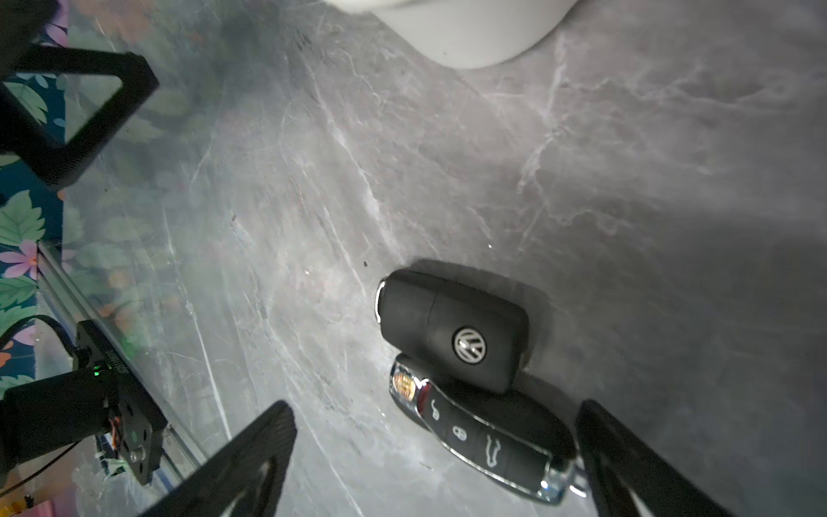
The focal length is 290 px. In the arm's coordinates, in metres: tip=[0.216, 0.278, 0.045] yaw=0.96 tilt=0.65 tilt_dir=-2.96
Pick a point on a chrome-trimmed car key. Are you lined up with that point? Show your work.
Chrome-trimmed car key: at (483, 438)
Where the gripper would land, going straight down: (448, 393)
Error right in the image ~ 0.015 m
Error up in the image ~ -0.010 m
Image right, in the arm's axes = (cos(yaw), sin(yaw)) = (cos(0.96), sin(0.96)) = (0.574, 0.819)
Image up, in the arm's axes = (-sin(yaw), cos(yaw)) = (-0.819, 0.574)
Move = error right * image right + error up * image up = 0.015 * (0.574, 0.819) + (-0.010) * (-0.819, 0.574) = (0.017, 0.007) m
Target = tip + move = (0.216, 0.278) + (0.017, 0.007) = (0.233, 0.285) m
Length of the move = sqrt(0.017**2 + 0.007**2) = 0.018 m
Lined up (within 0.02 m)? 0.018 < 0.02, so yes
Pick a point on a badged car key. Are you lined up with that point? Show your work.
Badged car key: at (452, 331)
Where the gripper would land, going straight down: (448, 393)
Error right in the image ~ 0.001 m
Error up in the image ~ 0.021 m
Image right, in the arm's axes = (cos(yaw), sin(yaw)) = (cos(0.96), sin(0.96)) = (0.574, 0.819)
Image up, in the arm's axes = (-sin(yaw), cos(yaw)) = (-0.819, 0.574)
Move = error right * image right + error up * image up = 0.001 * (0.574, 0.819) + 0.021 * (-0.819, 0.574) = (-0.017, 0.013) m
Target = tip + move = (0.216, 0.278) + (-0.017, 0.013) = (0.199, 0.291) m
Length of the move = sqrt((-0.017)**2 + 0.013**2) = 0.021 m
Lined up (within 0.02 m)? 0.021 >= 0.02, so no
